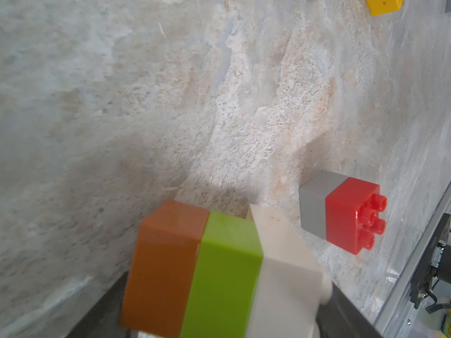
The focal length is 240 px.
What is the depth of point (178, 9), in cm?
8.7
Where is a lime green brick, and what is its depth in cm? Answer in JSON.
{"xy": [229, 255], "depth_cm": 6.9}
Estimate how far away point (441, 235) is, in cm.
44.4
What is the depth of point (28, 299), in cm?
7.2
